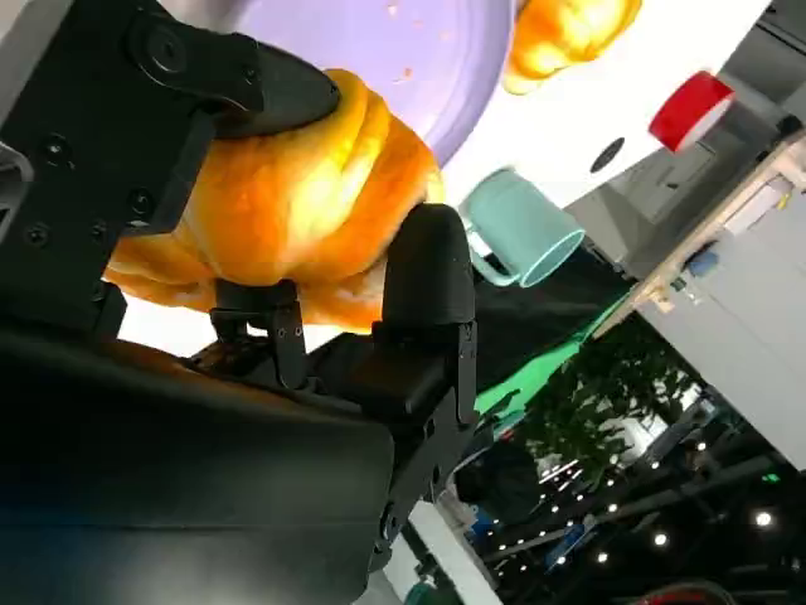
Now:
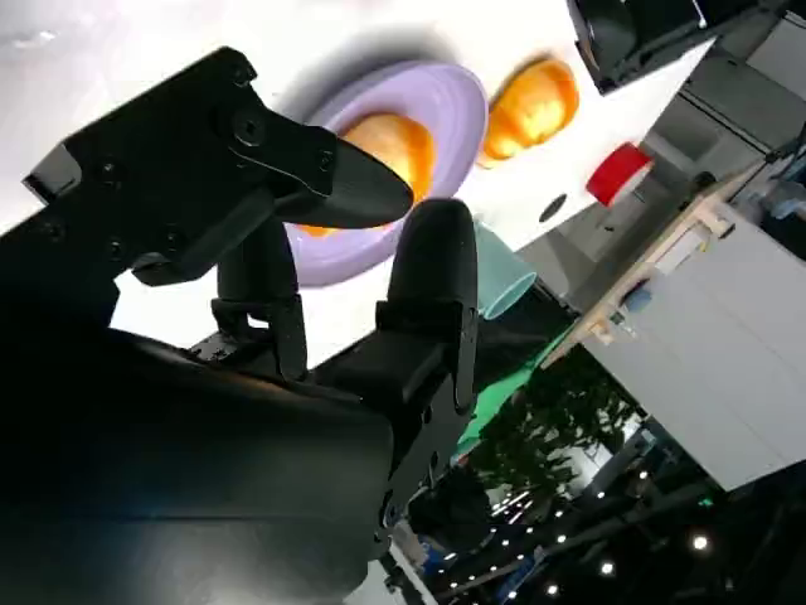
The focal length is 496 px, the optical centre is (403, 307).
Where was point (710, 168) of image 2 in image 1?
[795, 112]
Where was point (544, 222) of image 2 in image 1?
[596, 172]
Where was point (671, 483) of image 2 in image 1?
[733, 456]
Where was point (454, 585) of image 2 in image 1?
[502, 547]
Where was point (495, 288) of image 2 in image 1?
[534, 250]
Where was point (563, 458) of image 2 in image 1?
[616, 428]
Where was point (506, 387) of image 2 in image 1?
[554, 359]
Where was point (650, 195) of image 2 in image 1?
[720, 146]
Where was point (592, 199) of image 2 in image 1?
[656, 144]
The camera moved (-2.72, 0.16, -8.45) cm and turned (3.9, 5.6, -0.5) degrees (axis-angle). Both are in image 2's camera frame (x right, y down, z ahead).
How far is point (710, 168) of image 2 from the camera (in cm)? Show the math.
In image 1: (795, 112)
Lens distortion: small
Without the rotation = (795, 112) rotated by (-3.9, -5.6, 0.5) degrees = (715, 164)
Parallax in x = 715 - 710 = 5 px, too small to triangulate
Depth by eye ≈ 230.6 cm
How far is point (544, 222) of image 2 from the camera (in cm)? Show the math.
In image 1: (596, 172)
Lens distortion: small
Without the rotation = (596, 172) rotated by (-3.9, -5.6, 0.5) degrees = (541, 213)
Parallax in y = 213 - 222 = -9 px, too small to triangulate
Depth by eye ≈ 77.5 cm
